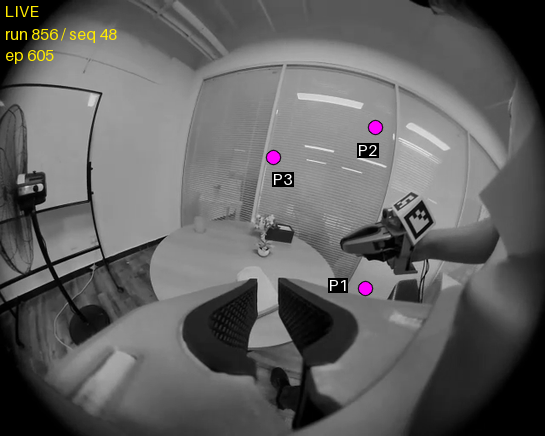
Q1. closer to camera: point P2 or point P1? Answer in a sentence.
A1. Between point P2 and point P1, the one more in the foreground is point P2.

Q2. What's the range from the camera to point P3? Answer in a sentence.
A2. Along the camera's viewing axis, point P3 is 113.5 centimetres out.

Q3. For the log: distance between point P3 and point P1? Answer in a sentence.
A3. Between point P3 and point P1, the distance is 163.9 centimetres.

